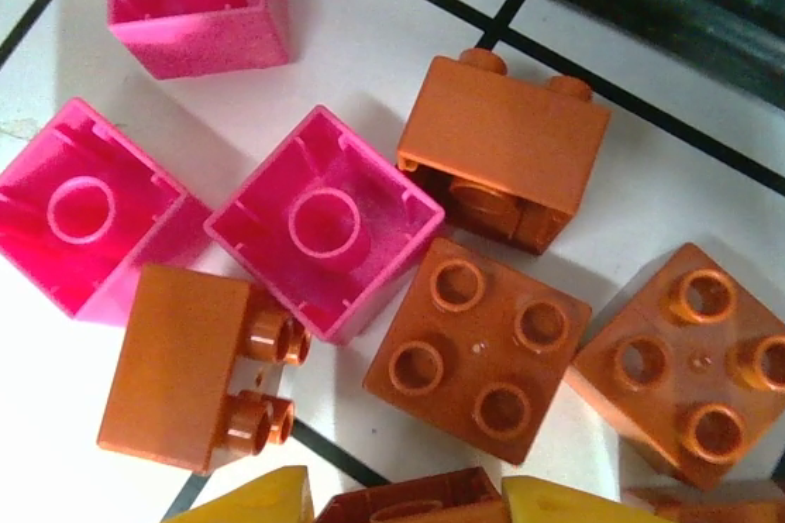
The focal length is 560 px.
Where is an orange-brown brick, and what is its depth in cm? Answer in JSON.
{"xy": [692, 371], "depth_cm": 9.6}
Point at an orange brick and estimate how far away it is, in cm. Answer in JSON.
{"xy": [499, 145], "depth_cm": 9.2}
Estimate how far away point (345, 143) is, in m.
0.10
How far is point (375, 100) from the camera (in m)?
0.13
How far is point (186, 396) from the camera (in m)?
0.09
